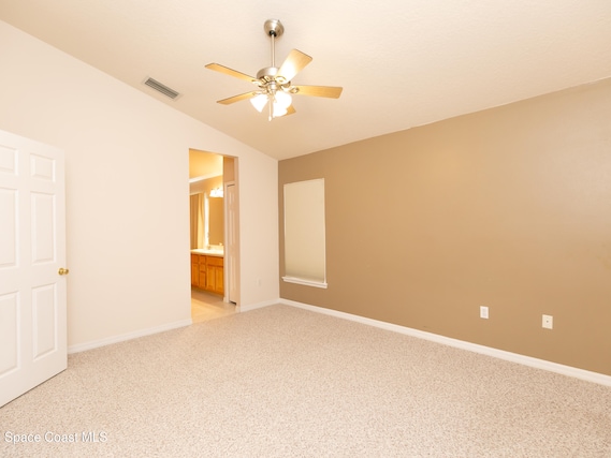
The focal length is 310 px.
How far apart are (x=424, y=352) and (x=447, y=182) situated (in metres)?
1.85

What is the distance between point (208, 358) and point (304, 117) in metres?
2.96

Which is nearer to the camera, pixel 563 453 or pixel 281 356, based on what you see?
pixel 563 453

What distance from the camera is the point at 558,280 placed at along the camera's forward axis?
2.80m

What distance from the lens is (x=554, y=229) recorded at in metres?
2.82

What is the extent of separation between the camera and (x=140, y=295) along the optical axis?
3.88 m

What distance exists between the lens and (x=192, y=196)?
25.1ft

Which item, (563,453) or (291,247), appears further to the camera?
(291,247)

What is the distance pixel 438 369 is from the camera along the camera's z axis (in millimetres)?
2874

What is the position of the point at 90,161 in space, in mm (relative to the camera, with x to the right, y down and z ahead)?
(-2410, -760, 3496)

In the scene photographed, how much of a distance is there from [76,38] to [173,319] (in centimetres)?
332

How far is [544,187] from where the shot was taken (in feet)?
9.39

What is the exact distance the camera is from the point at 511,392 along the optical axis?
2.47 m

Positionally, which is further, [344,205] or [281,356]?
[344,205]

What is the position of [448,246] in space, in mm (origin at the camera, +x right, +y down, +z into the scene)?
(1589, 190, 3474)

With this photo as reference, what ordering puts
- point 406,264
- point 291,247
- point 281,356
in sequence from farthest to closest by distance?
point 291,247 > point 406,264 > point 281,356

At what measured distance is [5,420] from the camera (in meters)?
2.14

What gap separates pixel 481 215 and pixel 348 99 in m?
1.86

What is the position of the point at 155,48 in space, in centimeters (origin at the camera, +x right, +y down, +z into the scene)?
(-146, -176, 304)

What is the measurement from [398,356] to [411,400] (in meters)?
0.82

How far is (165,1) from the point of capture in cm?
248

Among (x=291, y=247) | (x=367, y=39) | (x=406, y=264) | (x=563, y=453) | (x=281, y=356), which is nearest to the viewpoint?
(x=563, y=453)

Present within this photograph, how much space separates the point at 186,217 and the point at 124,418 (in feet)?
8.60
